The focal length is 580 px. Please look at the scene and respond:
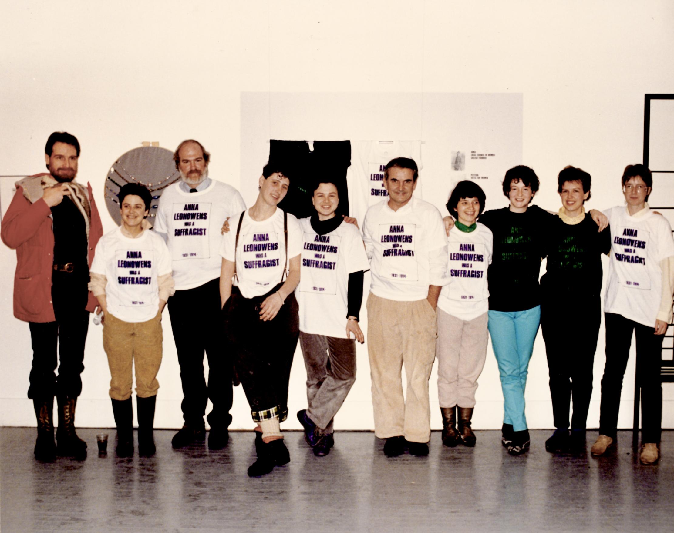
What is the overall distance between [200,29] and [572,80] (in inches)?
99.3

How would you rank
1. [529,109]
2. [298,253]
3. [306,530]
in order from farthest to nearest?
[529,109] > [298,253] > [306,530]

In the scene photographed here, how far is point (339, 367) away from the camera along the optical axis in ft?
11.3

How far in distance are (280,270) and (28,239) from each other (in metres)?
1.48

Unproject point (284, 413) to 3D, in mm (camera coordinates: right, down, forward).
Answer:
(-303, 850, 3355)

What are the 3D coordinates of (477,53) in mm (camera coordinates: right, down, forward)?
(943, -1437, 3918)

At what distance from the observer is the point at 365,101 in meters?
3.93

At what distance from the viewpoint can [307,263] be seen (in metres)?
3.44

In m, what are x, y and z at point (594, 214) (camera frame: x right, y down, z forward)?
(1.52, -0.31, 3.46)

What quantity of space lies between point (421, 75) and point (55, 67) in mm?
2474

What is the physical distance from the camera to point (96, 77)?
3938 mm

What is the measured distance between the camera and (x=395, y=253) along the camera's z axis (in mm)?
3410

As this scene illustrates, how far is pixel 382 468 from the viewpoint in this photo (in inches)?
128

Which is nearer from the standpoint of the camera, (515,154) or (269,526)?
(269,526)

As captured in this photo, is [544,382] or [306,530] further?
[544,382]

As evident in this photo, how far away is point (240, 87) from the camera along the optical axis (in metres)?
3.93

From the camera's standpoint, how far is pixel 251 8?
3.90 meters

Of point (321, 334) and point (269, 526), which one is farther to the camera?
point (321, 334)

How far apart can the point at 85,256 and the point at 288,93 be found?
168 cm

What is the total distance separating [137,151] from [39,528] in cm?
237

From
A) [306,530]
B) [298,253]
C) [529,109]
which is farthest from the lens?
[529,109]

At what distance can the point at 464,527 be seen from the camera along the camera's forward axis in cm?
261

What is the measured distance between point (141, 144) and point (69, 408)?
5.78ft
